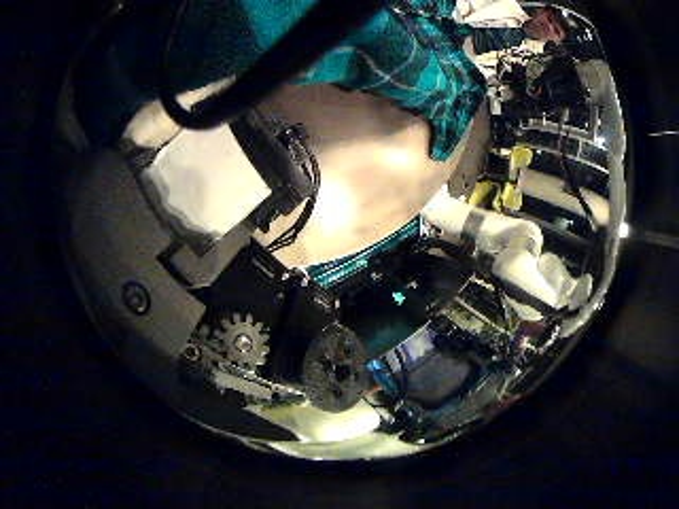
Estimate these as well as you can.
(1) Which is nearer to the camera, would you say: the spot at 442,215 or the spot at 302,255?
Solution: The spot at 302,255.
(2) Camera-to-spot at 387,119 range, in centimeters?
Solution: 22.7 cm.
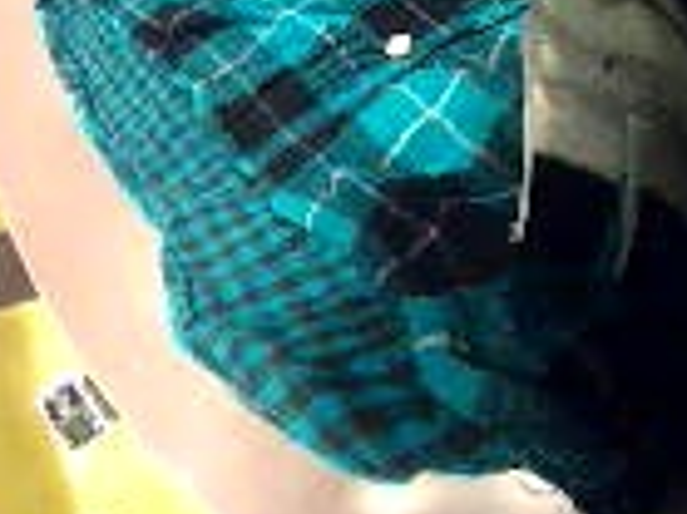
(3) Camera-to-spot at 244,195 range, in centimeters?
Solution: 17.1 cm.
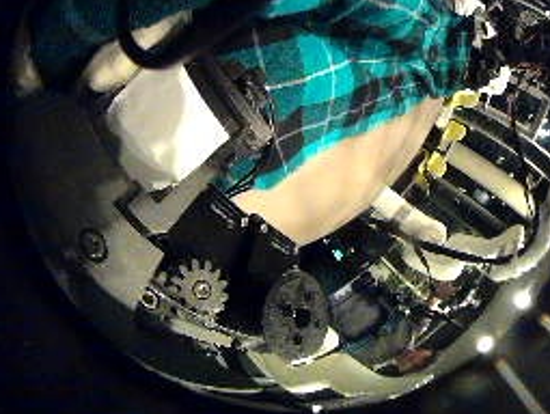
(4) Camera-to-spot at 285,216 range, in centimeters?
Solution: 25.7 cm.
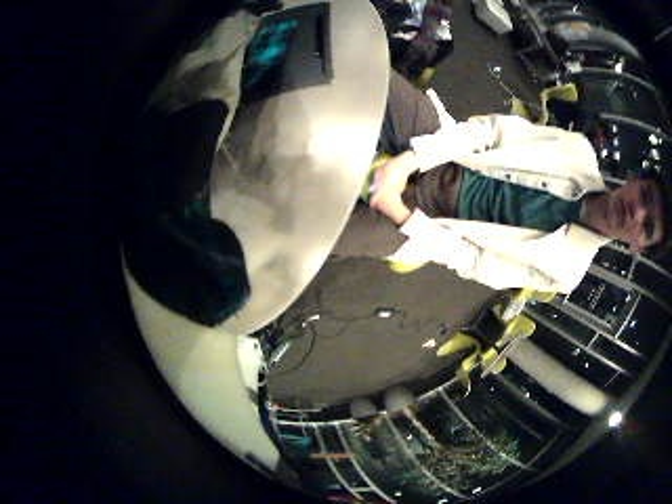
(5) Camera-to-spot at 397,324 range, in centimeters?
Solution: 137.3 cm.
